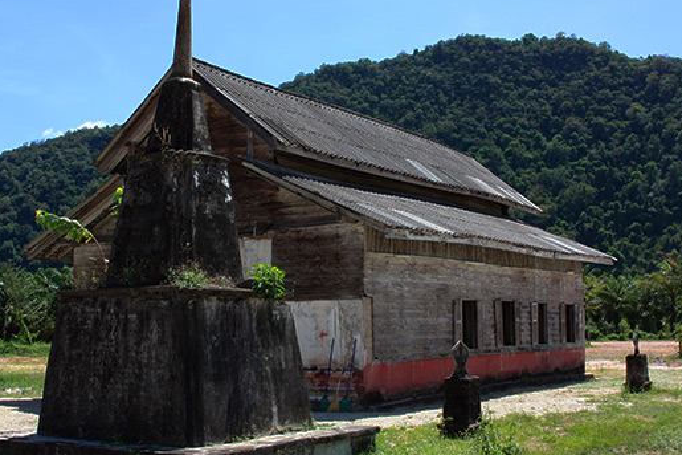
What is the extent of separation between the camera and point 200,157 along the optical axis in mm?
9281

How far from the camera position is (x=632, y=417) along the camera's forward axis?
43.5 ft

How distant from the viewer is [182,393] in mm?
8009

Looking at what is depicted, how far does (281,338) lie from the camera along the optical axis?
9337 mm

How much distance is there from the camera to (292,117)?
67.2 ft

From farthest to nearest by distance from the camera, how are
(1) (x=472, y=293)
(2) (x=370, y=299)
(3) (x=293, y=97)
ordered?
(3) (x=293, y=97), (1) (x=472, y=293), (2) (x=370, y=299)

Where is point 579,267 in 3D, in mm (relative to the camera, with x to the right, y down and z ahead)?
(7242, 1202, 25962)

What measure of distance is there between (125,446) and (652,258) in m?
70.4

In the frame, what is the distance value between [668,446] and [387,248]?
7.58 meters

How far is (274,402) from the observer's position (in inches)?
352

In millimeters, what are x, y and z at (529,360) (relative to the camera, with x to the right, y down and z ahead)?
(4890, 3451, 22206)

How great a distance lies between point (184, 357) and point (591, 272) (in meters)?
67.0

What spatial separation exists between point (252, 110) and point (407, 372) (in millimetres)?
6482

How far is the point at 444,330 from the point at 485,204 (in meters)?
8.26

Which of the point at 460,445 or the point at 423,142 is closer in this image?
the point at 460,445

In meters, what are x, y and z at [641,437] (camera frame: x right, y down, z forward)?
(3.75, 2.62, 10.77)

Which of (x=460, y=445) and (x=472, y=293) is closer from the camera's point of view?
(x=460, y=445)

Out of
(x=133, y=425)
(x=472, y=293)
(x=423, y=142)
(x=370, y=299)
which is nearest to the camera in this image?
(x=133, y=425)

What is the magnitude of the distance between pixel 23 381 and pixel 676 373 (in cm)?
1820

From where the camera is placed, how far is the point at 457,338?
1866cm

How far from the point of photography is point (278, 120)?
1908 centimetres

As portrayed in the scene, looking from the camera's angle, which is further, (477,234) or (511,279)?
(511,279)

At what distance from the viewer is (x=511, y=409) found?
15.7m
